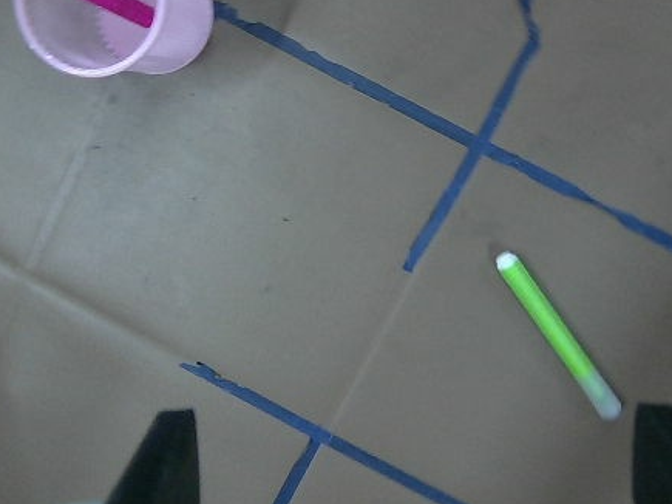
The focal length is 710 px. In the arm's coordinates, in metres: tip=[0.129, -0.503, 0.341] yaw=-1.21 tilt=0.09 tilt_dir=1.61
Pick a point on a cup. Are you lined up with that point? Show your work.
Cup: pixel (178, 10)
Spot straight below the gripper: (418, 213)
Error right in the picture: about -0.148 m
Error up in the picture: about 0.138 m
Picture right, in the arm's axes = (cos(yaw), sin(yaw)) = (cos(-1.21), sin(-1.21)) = (0.353, -0.936)
Picture up, in the arm's axes = (-sin(yaw), cos(yaw)) = (0.936, 0.353)
Move = error right * picture right + error up * picture up = -0.148 * (0.353, -0.936) + 0.138 * (0.936, 0.353) = (0.077, 0.187) m
Target = tip + move = (0.129, -0.503) + (0.077, 0.187) = (0.206, -0.316) m
Distance to move = sqrt(0.077^2 + 0.187^2) = 0.202 m
Lined up (within 0.02 m)? 0.202 >= 0.02, so no
